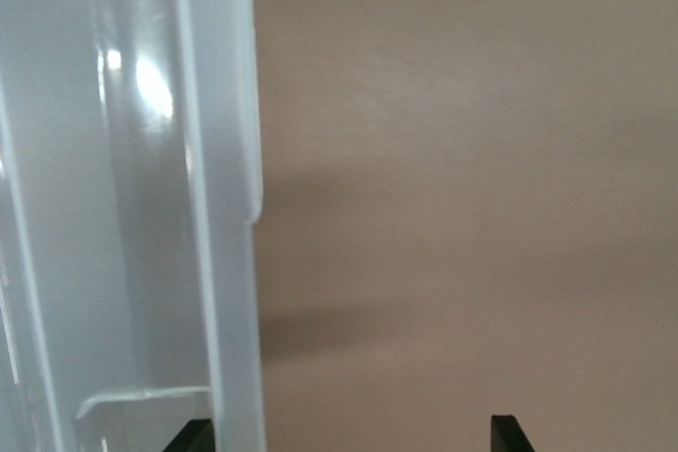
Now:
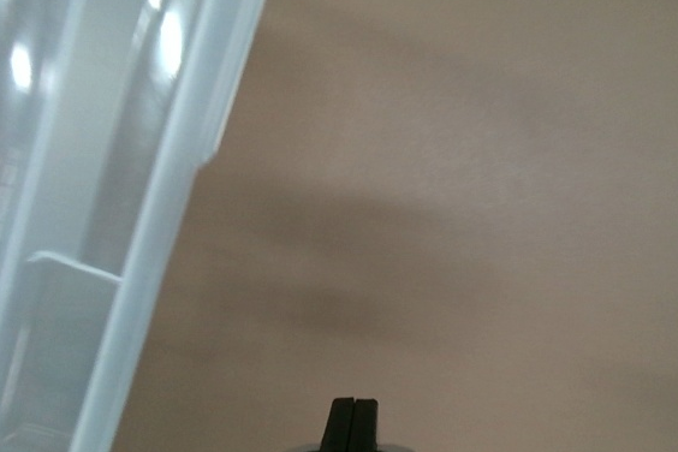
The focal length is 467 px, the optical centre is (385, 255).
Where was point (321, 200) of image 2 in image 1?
[464, 196]
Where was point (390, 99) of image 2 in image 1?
[505, 62]
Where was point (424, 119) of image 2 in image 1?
[547, 72]
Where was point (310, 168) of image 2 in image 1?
[444, 167]
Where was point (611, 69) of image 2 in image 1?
out of view
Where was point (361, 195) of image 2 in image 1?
[503, 176]
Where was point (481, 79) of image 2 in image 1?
[593, 10]
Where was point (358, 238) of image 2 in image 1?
[513, 221]
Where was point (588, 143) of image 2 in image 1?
out of view
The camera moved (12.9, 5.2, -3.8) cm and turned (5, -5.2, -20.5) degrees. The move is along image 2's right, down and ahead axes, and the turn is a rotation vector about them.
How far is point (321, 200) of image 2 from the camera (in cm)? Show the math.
In image 1: (464, 196)
Lens distortion: small
Corrected for the turn = (464, 196) rotated by (-5, 5.2, 20.5) degrees = (516, 275)
Parallax in x = 516 - 321 = 195 px
Pixels from centre = 516 - 385 = 131 px
Depth = (focal length * move right - pixels from centre * move ahead) / parallax = (467 * 12.9 - 131 * (-3.8)) / 195 = (6024.3 - (-497.8)) / 195 = 6522.1 / 195 = 33.4 cm
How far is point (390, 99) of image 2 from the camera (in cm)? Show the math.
In image 1: (505, 62)
Lens distortion: small
Corrected for the turn = (505, 62) rotated by (-5, 5.2, 20.5) degrees = (601, 163)
Parallax in x = 601 - 390 = 211 px
Pixels from centre = 601 - 385 = 216 px
Depth = (focal length * move right - pixels from centre * move ahead) / parallax = (467 * 12.9 - 216 * (-3.8)) / 211 = (6024.3 - (-820.8)) / 211 = 6845.1 / 211 = 32.4 cm
